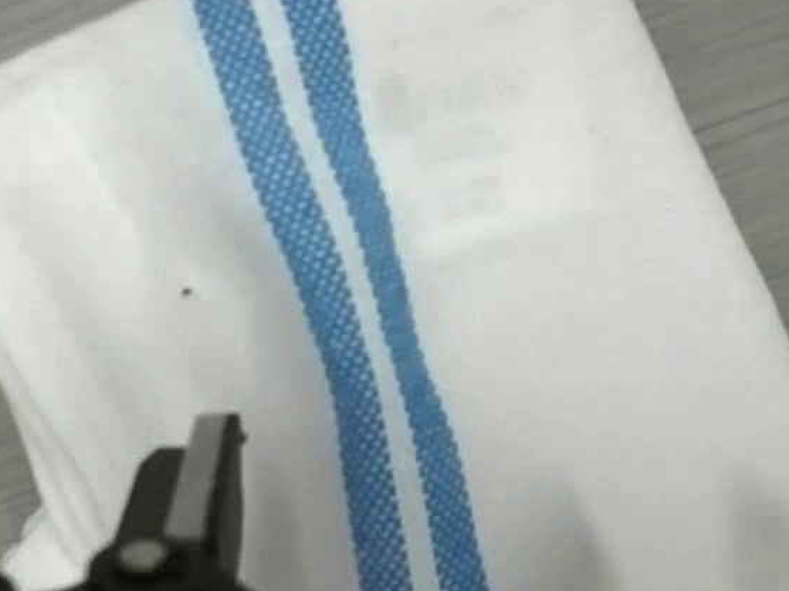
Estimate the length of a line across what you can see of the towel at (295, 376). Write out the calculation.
Actual size ≈ 14.9 cm
Endpoints: (30, 457), (742, 242)
Size in the image = √((742 − 30)² + (457 − 242)²) = 744 px
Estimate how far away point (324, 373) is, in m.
0.190
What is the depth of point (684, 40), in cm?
21.2
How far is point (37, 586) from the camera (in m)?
0.228
